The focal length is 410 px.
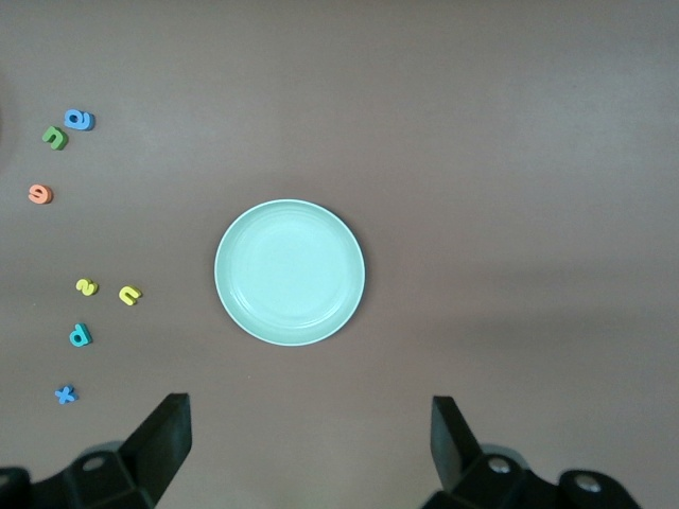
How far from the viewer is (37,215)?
1.863ft

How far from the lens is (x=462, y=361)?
0.582 metres

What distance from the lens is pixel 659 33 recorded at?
0.499 metres

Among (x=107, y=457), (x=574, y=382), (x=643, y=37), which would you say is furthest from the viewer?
(x=574, y=382)

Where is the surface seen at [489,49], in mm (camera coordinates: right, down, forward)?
(184, -259, 509)

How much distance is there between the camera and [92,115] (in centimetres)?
54.0

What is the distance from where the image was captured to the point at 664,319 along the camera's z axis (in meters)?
0.561

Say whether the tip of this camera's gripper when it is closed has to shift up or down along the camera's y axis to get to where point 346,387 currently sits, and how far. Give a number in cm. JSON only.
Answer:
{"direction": "down", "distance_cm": 13.1}

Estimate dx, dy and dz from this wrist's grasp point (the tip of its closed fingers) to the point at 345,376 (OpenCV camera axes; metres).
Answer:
(0.015, 0.115, 0.429)

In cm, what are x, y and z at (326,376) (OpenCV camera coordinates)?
(-2.3, 17.5, 59.4)

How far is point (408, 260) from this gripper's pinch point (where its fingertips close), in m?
0.412

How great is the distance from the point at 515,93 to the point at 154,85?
0.465m

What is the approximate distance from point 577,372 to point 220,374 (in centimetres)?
51.4

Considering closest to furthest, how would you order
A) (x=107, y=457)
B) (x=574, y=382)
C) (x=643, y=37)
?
(x=107, y=457)
(x=643, y=37)
(x=574, y=382)

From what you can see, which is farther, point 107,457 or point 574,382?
point 574,382

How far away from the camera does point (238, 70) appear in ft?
1.721

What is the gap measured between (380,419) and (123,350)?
1.282 ft

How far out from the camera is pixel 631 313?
561 mm

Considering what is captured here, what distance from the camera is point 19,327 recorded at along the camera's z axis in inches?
23.57

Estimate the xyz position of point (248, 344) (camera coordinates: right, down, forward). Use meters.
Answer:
(-0.134, 0.126, 0.590)

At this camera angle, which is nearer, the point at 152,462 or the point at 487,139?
the point at 152,462

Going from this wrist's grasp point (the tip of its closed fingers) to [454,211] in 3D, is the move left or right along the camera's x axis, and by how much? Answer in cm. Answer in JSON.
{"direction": "right", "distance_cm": 16.0}

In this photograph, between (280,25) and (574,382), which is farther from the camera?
(574,382)

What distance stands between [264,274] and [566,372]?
0.448 meters

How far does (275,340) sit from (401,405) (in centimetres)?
20.8

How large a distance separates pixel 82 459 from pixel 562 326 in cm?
59.8

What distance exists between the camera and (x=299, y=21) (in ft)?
1.679
